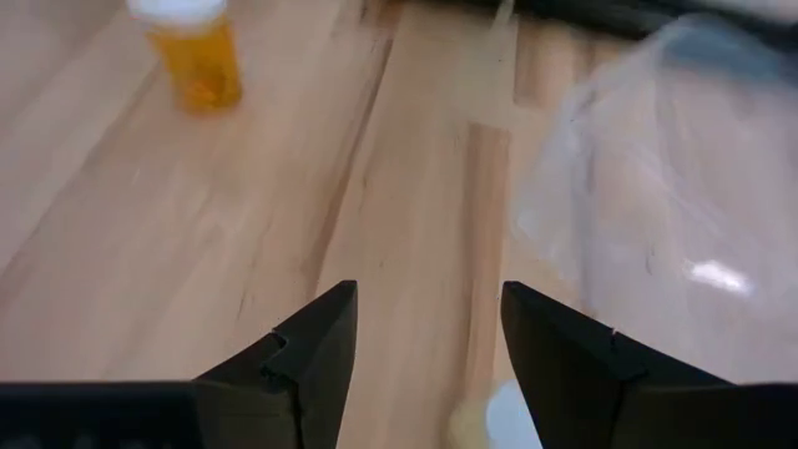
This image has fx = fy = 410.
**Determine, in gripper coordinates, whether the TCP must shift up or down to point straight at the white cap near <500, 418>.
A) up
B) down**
B

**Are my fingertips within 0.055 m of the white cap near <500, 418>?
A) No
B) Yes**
A

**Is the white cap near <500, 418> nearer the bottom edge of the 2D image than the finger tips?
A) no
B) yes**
B

